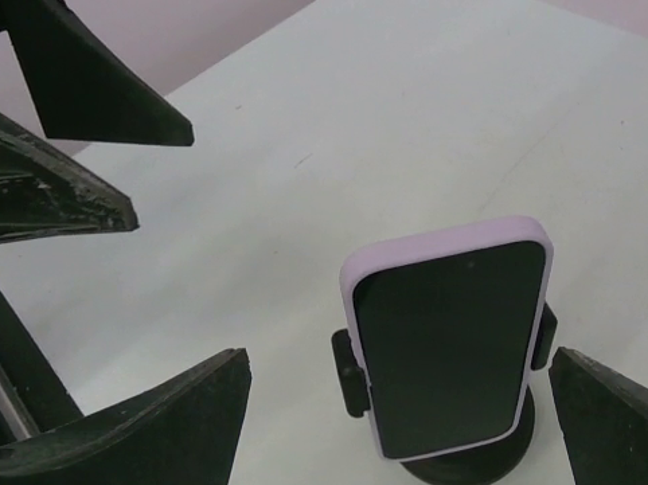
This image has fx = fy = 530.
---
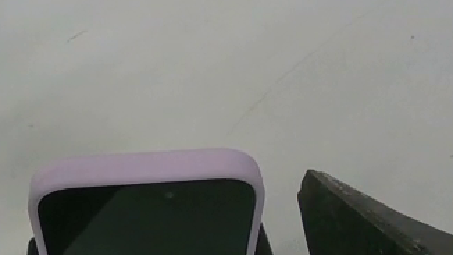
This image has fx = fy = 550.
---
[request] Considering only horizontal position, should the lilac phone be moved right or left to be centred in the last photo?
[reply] right
